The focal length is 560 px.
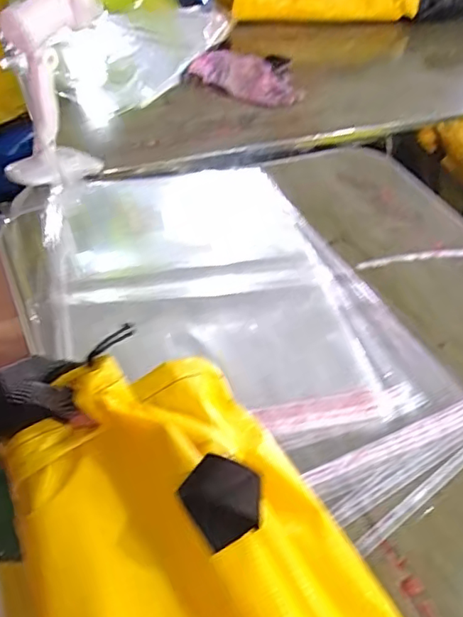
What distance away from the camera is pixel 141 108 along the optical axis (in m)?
0.972

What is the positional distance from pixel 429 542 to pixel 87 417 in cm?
30.1

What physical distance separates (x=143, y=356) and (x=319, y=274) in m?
0.238

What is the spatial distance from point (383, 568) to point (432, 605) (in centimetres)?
4.3

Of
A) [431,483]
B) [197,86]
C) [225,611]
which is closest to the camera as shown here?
[225,611]

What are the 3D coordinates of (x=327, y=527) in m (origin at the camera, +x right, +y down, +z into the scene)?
(0.073, 0.166, 0.421)

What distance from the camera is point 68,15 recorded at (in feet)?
2.178

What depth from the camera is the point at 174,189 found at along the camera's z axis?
0.799 m

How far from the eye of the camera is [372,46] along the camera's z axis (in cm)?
127.8

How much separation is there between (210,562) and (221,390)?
0.614 ft

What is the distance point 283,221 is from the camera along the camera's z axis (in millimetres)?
766

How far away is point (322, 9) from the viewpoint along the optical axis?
47.15 inches

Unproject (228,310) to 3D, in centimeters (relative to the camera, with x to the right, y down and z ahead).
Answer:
(-0.4, 0.3, 61.7)

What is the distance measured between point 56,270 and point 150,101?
1.596 ft

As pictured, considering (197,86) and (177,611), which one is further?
(197,86)

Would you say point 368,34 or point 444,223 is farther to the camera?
point 368,34

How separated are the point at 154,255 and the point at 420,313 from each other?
0.331 metres

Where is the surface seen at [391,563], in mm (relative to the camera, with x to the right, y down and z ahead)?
(129, 205, 446)

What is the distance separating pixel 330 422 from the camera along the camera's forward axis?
0.532 m

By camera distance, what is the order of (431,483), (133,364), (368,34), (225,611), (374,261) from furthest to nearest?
1. (368,34)
2. (374,261)
3. (133,364)
4. (431,483)
5. (225,611)

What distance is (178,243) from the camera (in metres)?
0.734

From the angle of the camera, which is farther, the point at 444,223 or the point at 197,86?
the point at 197,86

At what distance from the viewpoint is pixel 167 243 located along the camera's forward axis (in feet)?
2.392
